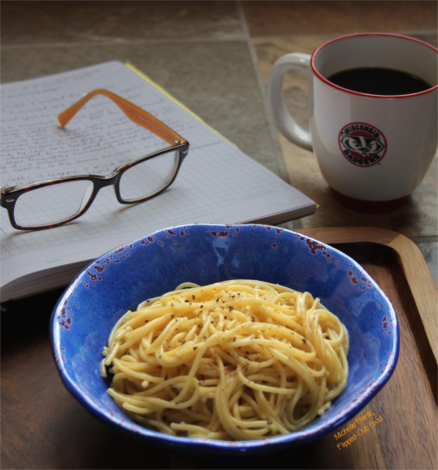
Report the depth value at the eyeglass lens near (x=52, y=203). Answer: 17 inches.
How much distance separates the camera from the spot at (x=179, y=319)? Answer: 13 inches.
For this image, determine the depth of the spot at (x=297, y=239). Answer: 14 inches.
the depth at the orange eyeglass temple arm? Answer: 20 inches.
